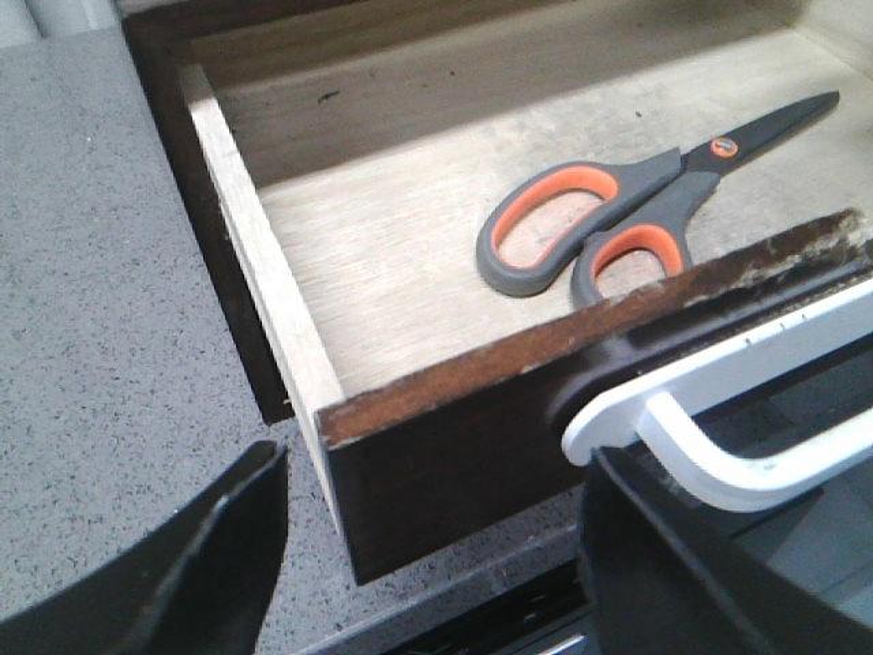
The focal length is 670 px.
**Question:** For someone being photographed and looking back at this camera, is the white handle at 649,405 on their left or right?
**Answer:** left

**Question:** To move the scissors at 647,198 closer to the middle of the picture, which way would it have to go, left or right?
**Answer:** left

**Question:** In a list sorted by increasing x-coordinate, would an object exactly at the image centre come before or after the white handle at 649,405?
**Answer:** before

